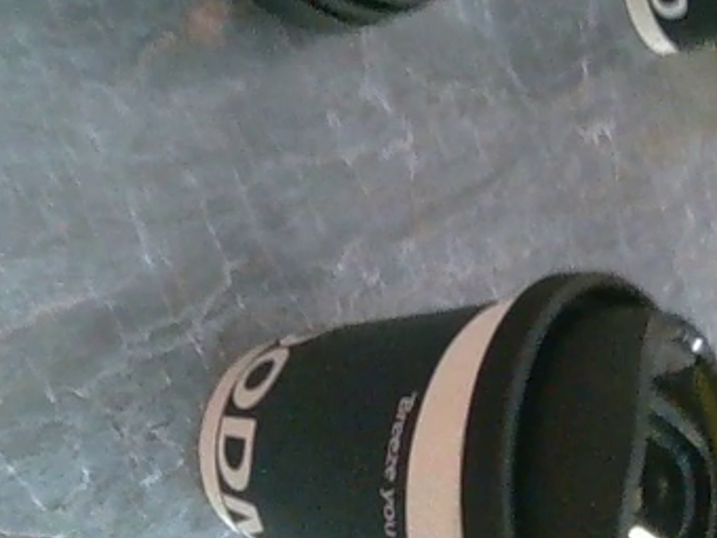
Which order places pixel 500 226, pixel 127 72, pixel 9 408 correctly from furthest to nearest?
pixel 500 226, pixel 127 72, pixel 9 408

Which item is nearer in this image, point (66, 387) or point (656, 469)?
point (656, 469)

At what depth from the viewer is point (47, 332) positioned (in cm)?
20.6

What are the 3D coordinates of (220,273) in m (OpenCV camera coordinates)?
(-0.039, 0.001, 0.239)

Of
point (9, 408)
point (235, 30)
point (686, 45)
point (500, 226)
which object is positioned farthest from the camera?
point (686, 45)

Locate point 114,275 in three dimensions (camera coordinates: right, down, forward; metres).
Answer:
(-0.063, 0.002, 0.218)

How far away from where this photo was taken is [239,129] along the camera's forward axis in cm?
24.7

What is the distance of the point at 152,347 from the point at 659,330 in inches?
5.20

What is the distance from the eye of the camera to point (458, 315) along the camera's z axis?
18.2cm

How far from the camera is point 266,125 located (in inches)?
9.97

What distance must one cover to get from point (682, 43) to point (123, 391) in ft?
1.04

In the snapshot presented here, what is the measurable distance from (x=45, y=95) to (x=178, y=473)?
0.342ft

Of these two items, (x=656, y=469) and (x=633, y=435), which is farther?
(x=656, y=469)

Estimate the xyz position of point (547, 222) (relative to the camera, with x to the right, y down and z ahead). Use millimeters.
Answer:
(80, -20, 347)

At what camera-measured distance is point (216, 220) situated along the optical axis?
9.42 inches

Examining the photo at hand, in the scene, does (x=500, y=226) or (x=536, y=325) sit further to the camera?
(x=500, y=226)

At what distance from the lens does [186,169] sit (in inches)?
9.21

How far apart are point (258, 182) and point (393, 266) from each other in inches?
2.36

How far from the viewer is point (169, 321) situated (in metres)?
0.23

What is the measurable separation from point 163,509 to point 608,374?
5.23 inches

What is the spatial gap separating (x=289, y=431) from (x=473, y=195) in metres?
0.15

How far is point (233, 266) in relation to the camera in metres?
0.24

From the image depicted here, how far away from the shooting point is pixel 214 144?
9.48 inches
